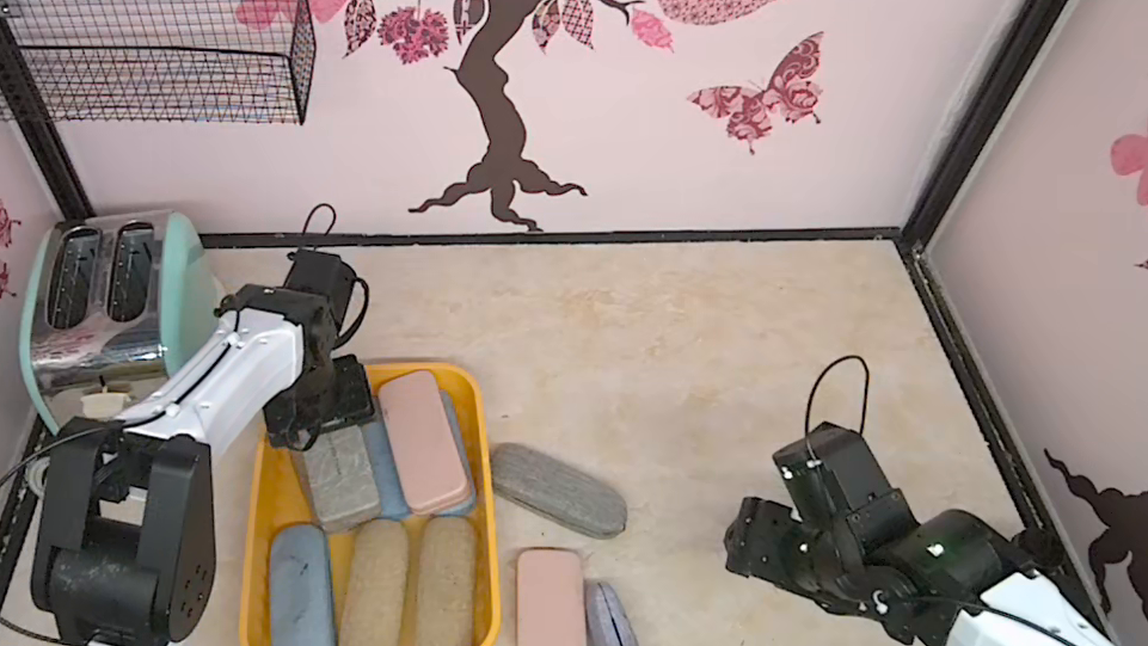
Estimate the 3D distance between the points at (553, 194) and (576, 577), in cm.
56.6
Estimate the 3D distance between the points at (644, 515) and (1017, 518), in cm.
41.4
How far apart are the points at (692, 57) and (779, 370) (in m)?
0.408
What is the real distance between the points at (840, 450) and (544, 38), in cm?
64.1
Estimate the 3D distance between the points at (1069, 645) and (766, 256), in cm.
77.8
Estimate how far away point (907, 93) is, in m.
1.142
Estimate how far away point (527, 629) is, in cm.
85.8
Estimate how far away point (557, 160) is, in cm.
120.5
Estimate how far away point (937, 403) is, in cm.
106.9
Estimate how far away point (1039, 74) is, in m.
1.034
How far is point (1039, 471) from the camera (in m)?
1.041
